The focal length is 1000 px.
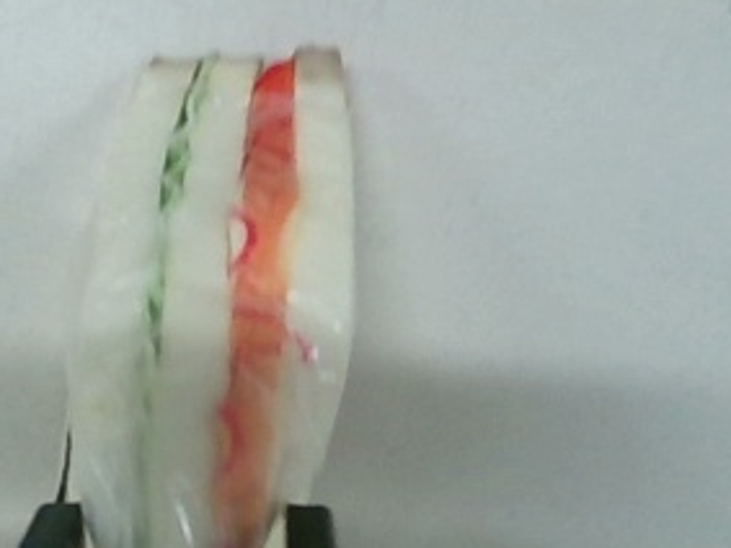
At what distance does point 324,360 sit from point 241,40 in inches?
4.08

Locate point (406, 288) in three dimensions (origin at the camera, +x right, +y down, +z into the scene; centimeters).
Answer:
(0.9, 0.3, 24.6)

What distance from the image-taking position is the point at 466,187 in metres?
0.247

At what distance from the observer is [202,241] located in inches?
6.47

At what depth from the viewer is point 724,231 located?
10.20 inches

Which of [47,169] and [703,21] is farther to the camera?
[703,21]

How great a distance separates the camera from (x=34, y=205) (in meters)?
0.228

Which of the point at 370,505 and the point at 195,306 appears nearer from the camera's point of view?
the point at 195,306

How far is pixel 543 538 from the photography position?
256 millimetres

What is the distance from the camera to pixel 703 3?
254 mm

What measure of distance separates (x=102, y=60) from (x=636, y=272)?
0.460 feet

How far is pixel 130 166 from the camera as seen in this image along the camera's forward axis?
0.594 feet

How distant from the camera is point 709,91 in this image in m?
0.256

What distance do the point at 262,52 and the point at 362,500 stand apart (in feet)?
0.363

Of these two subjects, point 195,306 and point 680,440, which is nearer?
point 195,306

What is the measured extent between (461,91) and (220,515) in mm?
129

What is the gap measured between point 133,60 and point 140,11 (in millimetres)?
12

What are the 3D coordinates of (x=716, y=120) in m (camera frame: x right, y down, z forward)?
(0.086, -0.038, 0.257)

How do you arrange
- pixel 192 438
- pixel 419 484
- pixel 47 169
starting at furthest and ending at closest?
pixel 419 484 → pixel 47 169 → pixel 192 438

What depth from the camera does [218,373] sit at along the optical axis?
15.6cm

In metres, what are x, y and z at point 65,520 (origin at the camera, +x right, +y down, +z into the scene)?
(-0.045, 0.037, 0.148)

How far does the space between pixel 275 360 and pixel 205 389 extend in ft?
0.039

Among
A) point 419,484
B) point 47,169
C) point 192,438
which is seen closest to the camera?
point 192,438
